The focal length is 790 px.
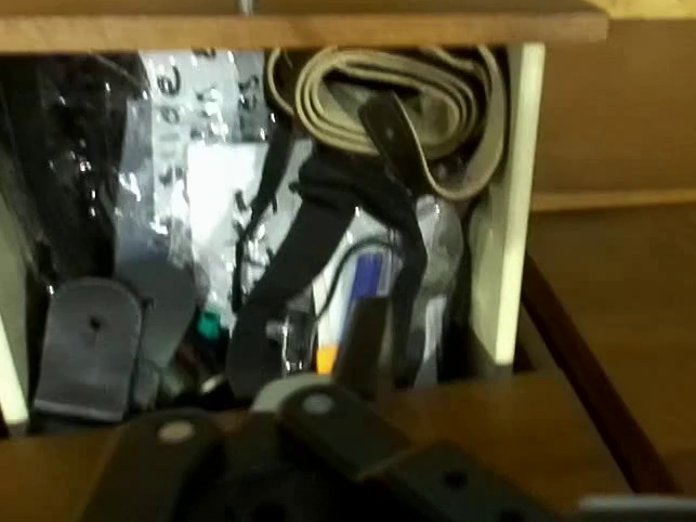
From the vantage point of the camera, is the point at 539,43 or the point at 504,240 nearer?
the point at 539,43

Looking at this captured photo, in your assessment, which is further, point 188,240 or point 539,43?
point 188,240

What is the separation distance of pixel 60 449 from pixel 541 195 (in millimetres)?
455

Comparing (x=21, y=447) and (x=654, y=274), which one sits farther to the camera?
(x=654, y=274)

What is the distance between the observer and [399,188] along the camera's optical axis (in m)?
0.454

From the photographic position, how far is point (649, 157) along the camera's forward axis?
0.800m

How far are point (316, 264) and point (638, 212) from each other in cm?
37.2

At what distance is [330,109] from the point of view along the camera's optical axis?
435 mm

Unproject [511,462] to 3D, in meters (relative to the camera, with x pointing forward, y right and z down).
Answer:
(0.428, 0.089, 0.110)

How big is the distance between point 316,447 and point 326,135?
0.341 meters

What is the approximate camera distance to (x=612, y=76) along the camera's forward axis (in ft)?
3.441

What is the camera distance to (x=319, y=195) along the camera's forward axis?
445mm

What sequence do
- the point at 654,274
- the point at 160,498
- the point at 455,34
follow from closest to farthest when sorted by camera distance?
1. the point at 160,498
2. the point at 455,34
3. the point at 654,274

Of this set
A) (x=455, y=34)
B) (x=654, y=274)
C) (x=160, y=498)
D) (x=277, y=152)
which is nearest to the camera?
(x=160, y=498)

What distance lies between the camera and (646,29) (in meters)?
1.290

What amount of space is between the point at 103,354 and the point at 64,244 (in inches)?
2.60

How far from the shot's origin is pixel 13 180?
0.453 meters

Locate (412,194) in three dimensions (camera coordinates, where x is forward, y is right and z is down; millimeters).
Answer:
(453, 38, -38)

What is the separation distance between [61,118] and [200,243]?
0.333 feet

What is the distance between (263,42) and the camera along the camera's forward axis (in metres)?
0.368

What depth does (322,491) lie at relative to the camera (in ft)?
0.361

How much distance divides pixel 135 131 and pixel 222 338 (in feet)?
0.446

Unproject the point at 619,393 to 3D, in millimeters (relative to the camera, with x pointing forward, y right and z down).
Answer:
(478, 169, 83)
